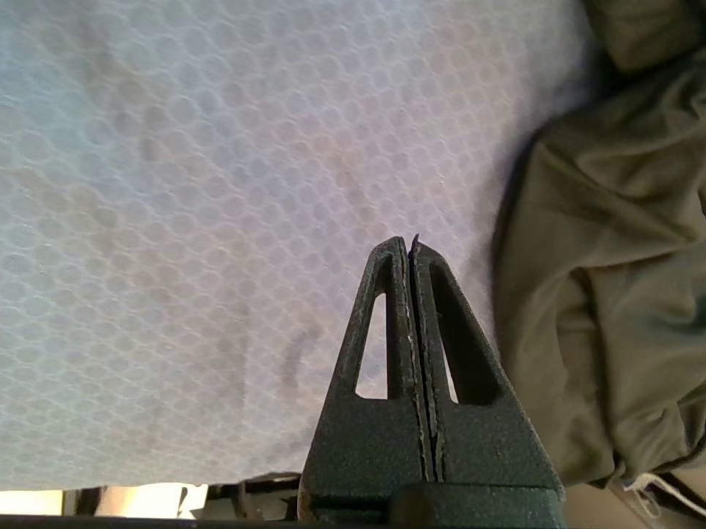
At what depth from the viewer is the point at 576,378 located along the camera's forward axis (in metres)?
0.261

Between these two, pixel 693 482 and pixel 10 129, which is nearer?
pixel 10 129

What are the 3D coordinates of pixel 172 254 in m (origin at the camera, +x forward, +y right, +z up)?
(0.148, -0.055, 0.003)

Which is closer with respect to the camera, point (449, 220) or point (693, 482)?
point (449, 220)

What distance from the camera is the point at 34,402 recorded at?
6.42 inches

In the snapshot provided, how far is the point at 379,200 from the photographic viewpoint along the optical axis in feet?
0.562

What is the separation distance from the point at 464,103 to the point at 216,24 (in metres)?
0.085

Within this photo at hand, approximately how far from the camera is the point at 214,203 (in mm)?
145

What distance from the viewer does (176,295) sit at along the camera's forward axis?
156mm

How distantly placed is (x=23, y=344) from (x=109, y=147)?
0.230ft

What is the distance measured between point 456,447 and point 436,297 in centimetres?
4.1

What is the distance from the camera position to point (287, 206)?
0.513 feet

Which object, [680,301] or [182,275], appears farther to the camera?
[680,301]

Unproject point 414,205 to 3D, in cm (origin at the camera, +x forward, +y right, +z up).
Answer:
(17.8, 2.3, 2.2)

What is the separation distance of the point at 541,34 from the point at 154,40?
0.124m

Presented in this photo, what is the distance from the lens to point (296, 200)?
157mm

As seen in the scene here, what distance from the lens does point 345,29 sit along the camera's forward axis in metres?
0.139
